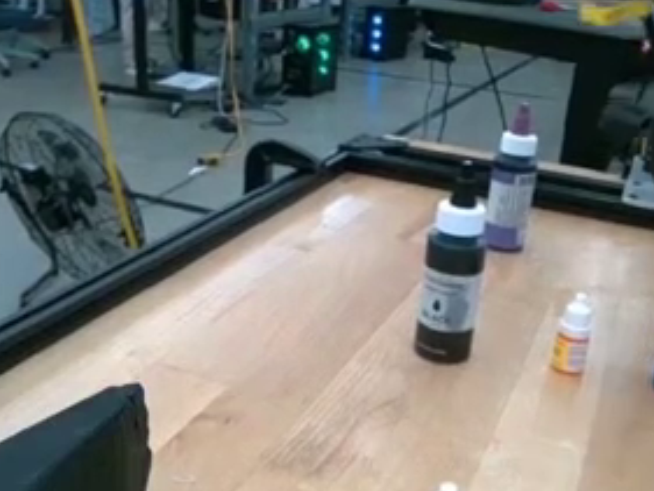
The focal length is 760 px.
which is nearer, the spot at <608, 75> or the spot at <329, 203> spot at <329, 203>
which is nearer, the spot at <73, 422> or the spot at <126, 105> spot at <73, 422>
which is nearer, the spot at <366, 8> or the spot at <215, 471> spot at <215, 471>
